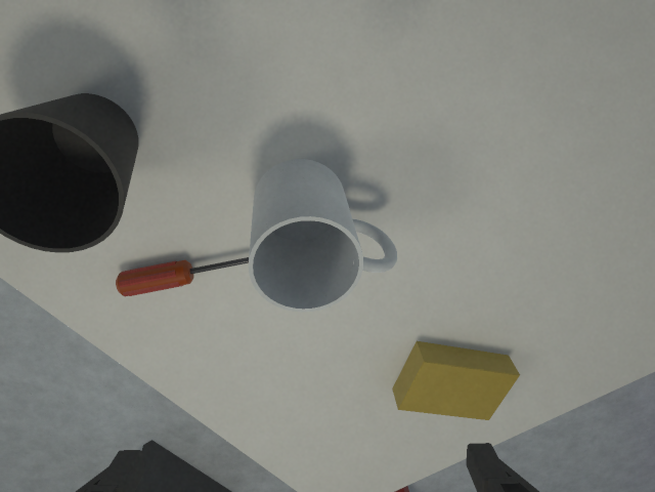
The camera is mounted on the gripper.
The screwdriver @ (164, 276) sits 0.401m from the camera.
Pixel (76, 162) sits 0.360m from the camera.
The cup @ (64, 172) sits 0.349m from the camera.
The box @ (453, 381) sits 0.496m from the camera.
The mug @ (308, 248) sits 0.404m from the camera.
